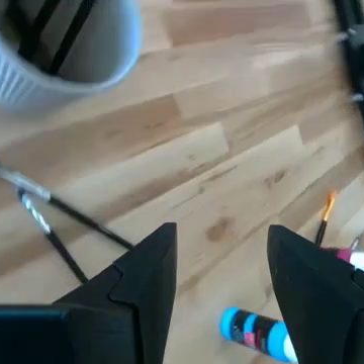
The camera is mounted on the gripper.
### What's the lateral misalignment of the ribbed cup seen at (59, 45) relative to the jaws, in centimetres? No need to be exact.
9 centimetres to the left

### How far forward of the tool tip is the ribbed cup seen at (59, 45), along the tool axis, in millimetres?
around 127 millimetres

